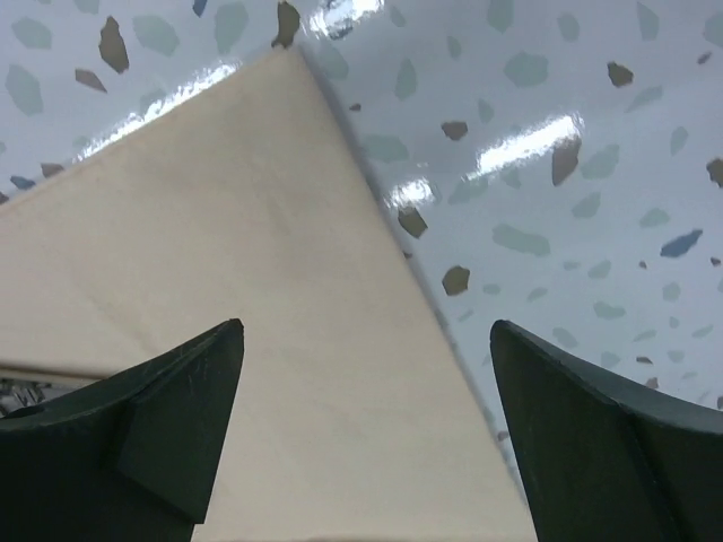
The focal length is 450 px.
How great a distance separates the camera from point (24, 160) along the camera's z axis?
0.212m

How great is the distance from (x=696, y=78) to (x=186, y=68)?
0.208m

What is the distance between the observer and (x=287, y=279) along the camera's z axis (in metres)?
0.240

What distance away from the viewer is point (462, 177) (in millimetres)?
204

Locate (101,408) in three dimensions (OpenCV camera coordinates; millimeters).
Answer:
(-46, 22, 75)

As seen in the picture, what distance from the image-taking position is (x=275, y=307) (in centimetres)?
25.1

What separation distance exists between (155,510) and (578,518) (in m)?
0.085

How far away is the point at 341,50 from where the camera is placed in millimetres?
178

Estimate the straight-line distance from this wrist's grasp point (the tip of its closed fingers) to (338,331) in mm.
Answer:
110

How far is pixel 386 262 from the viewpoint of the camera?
0.757 feet

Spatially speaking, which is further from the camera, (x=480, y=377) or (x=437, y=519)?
(x=437, y=519)

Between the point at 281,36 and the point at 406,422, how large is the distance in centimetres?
23.5

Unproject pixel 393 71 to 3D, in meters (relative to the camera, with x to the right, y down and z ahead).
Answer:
(0.010, -0.085, 0.181)

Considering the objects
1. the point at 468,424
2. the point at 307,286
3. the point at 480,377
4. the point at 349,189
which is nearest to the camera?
the point at 349,189

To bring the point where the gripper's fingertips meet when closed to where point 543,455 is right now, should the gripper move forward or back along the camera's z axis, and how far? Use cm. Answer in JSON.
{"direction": "back", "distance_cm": 4.5}

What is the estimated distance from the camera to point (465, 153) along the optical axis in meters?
0.198

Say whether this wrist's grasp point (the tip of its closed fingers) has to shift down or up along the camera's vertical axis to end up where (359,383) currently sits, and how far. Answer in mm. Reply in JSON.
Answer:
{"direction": "down", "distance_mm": 48}

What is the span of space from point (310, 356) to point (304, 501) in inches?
6.27

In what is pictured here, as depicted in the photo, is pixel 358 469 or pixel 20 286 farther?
pixel 358 469

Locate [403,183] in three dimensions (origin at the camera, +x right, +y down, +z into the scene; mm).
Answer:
(16, -44, 207)

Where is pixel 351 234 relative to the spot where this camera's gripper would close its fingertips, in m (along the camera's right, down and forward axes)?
(-0.008, -0.040, 0.074)

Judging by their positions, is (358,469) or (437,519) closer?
(358,469)

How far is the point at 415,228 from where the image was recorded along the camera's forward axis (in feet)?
0.719

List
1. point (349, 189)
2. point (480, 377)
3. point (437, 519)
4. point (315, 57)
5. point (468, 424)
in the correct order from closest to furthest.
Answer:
point (315, 57)
point (349, 189)
point (480, 377)
point (468, 424)
point (437, 519)

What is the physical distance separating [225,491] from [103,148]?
0.275 meters

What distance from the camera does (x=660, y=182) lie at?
0.200 metres

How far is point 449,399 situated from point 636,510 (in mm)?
217
